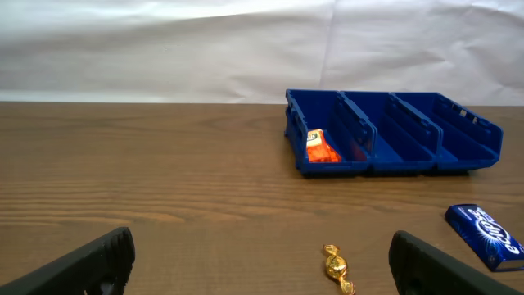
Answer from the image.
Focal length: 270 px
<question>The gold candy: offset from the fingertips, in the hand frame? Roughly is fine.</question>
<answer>72 mm to the right, 145 mm down and 119 mm forward.</answer>
